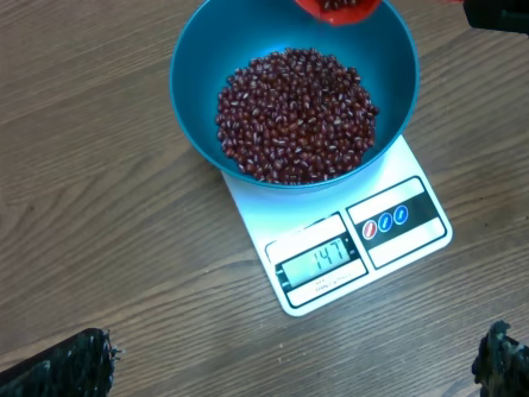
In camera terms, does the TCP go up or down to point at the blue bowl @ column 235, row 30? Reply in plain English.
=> Up in the wrist-cam view.
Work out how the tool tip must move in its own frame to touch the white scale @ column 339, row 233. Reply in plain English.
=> Shift 32 mm right, 80 mm down and 205 mm forward.
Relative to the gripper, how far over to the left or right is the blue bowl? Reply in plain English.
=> Maybe 50 mm left.
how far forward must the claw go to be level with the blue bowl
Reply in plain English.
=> 266 mm in the pointing direction.
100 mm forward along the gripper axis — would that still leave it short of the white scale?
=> Yes
